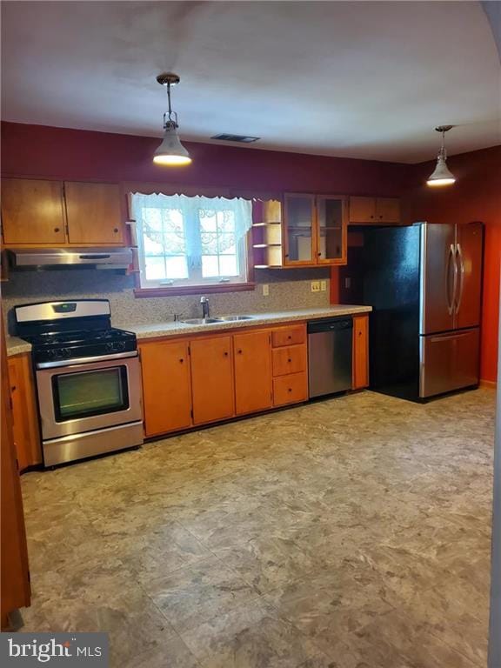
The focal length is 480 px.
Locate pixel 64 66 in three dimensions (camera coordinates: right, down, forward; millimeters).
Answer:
(-946, -1362, 2461)

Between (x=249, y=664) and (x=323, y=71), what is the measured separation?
9.19 feet

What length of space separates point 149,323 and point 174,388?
0.66m

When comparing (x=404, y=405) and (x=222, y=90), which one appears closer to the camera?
(x=222, y=90)

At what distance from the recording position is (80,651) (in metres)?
1.74

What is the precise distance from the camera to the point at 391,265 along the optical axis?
15.9ft

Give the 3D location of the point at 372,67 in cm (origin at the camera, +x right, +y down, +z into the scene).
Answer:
(66, -145, 262)

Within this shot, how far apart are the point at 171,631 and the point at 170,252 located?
3.11 meters

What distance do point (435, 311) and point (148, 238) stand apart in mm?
2771

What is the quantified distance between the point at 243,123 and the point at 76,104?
1.22 metres

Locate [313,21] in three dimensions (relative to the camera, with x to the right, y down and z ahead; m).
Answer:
(0.27, -1.34, 2.07)

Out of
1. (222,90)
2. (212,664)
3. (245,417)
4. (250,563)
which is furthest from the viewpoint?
(245,417)

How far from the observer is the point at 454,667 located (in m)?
1.67

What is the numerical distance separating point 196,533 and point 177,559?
23 cm

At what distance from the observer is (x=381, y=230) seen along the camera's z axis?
491cm

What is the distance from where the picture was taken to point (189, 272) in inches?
175

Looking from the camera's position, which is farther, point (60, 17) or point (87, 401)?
point (87, 401)

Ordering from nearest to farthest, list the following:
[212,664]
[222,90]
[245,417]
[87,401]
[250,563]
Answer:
1. [212,664]
2. [250,563]
3. [222,90]
4. [87,401]
5. [245,417]

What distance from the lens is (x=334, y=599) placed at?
80.0 inches

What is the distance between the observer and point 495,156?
482 centimetres

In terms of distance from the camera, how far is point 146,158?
3.99 m

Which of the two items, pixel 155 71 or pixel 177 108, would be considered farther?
pixel 177 108

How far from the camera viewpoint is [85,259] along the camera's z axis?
3.50 metres
